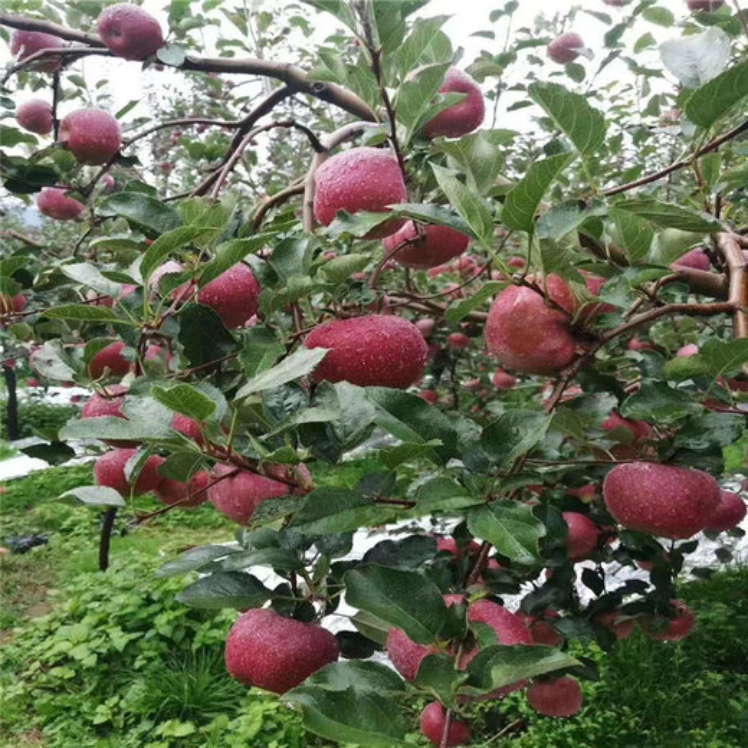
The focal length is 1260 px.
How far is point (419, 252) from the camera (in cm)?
110.5
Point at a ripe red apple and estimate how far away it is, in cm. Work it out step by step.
Position in the image: (370, 351)
Edge pixels: (304, 344), (426, 356)
Size in pixels = √((426 − 304)² + (356 − 344)²) = 123 px
Physical size ≈ 9.2 cm
Depth = focal length × physical size / size in pixels = 1260 × 9.2 / 123 = 94.2 cm
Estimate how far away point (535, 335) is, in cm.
103.1
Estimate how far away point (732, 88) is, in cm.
93.1
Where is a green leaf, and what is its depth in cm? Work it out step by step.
Position in the image: (350, 717)
Edge pixels: (284, 696), (404, 732)
Size in pixels = √((404 − 284)² + (732 − 696)²) = 125 px
Physical size ≈ 7.5 cm
Depth = focal length × physical size / size in pixels = 1260 × 7.5 / 125 = 75.6 cm
